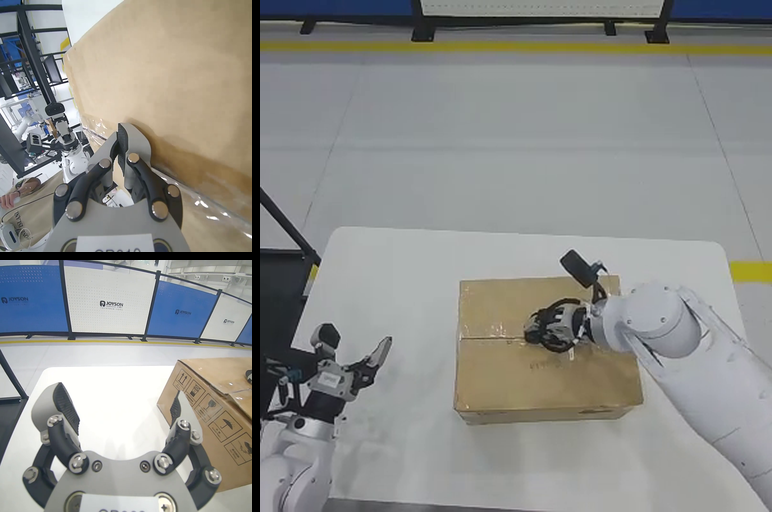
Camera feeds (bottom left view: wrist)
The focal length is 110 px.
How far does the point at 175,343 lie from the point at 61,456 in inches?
115.52

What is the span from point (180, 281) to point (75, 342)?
2208mm

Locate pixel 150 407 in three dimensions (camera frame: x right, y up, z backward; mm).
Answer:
(74, -68, -356)

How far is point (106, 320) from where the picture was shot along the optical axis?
6.701 feet

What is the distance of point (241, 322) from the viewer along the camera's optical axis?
2.724 meters

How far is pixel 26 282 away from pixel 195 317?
3.051 metres

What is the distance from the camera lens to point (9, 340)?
1.763 m

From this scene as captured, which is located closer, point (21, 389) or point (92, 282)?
point (21, 389)

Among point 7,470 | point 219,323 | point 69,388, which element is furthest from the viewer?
point 219,323

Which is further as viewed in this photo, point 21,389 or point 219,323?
point 219,323

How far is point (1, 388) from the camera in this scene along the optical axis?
3.331ft

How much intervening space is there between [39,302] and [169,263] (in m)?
4.626

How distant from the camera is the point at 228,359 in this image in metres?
0.303

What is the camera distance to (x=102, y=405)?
340 mm

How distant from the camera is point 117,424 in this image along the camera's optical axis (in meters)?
0.300

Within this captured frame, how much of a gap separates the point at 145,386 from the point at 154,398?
0.209 ft

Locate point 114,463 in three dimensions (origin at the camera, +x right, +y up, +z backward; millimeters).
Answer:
(-6, -42, -60)

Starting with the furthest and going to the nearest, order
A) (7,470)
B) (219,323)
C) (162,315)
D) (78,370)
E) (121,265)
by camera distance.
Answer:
1. (219,323)
2. (162,315)
3. (121,265)
4. (78,370)
5. (7,470)

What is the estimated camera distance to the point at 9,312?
155.0cm

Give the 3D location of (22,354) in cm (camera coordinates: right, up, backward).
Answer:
(-149.1, 46.0, -151.5)

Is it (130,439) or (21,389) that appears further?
(21,389)

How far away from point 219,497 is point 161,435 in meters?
0.162

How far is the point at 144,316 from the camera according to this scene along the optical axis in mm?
2157
